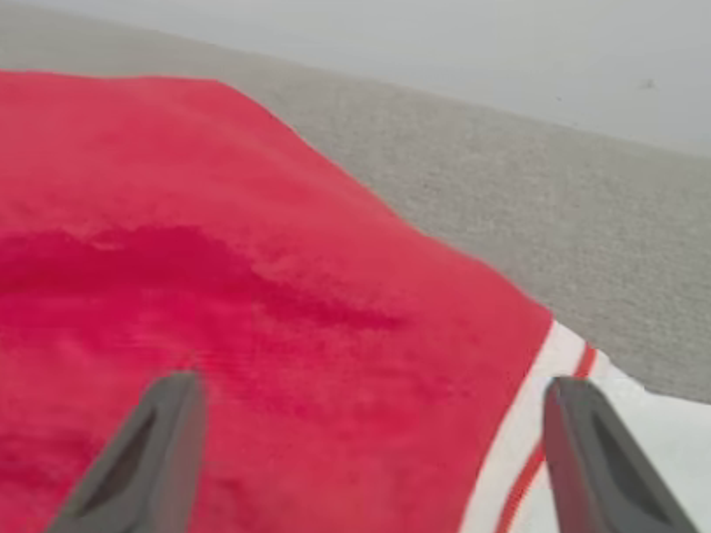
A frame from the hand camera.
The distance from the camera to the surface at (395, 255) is 22.5 cm.
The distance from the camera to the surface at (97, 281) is 22.6 cm.
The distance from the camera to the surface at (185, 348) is 22.0 cm.
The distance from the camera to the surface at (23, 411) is 20.2 cm.
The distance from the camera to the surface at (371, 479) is 20.9 cm.
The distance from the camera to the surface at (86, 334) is 22.1 cm.
